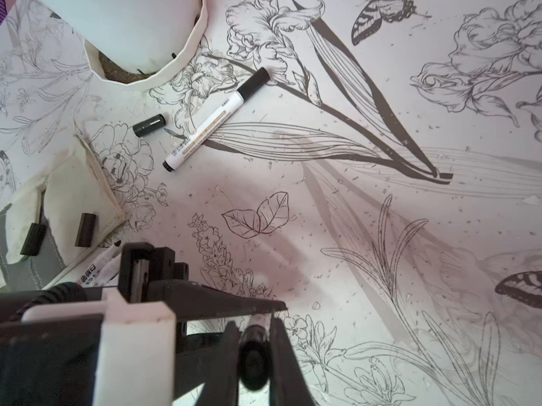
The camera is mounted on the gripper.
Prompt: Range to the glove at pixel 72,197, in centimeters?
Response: 26.0 cm

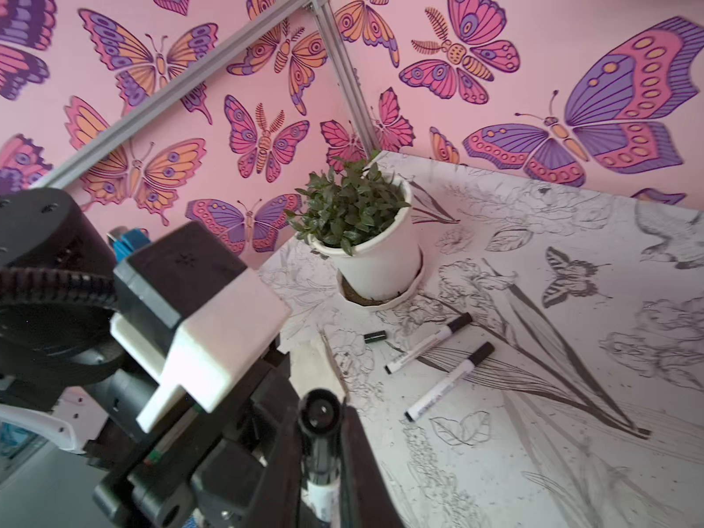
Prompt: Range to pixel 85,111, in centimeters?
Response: 48.4 cm

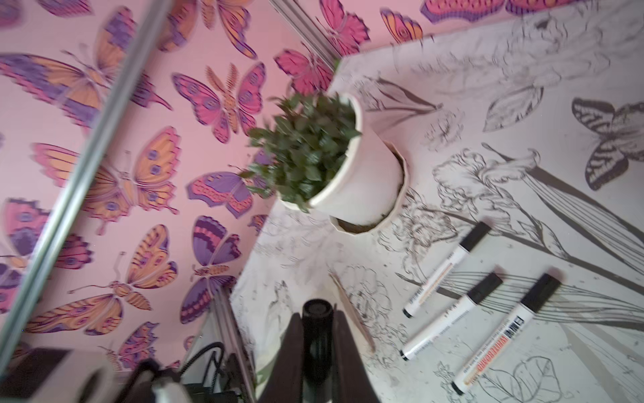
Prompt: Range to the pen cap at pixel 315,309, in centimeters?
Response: 9.2 cm

